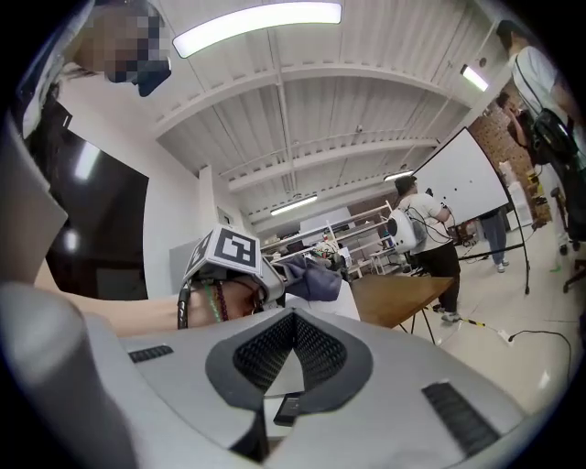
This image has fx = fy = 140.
<question>I'd like the distance from the camera to the surface at (383, 144).
A. 3.38 m B. 2.38 m C. 1.18 m D. 1.67 m</question>
<answer>B.</answer>
<question>I'd like the distance from the camera to the surface at (364, 206).
A. 1.07 m B. 4.61 m C. 2.22 m</question>
<answer>B.</answer>
<question>I'd like the distance from the camera to the surface at (306, 166).
A. 2.41 m B. 5.24 m</question>
<answer>A.</answer>
<question>I'd like the distance from the camera to the surface at (339, 112).
A. 2.95 m B. 1.61 m</question>
<answer>B.</answer>
<question>I'd like the distance from the camera to the surface at (231, 188).
A. 2.35 m B. 1.39 m</question>
<answer>A.</answer>
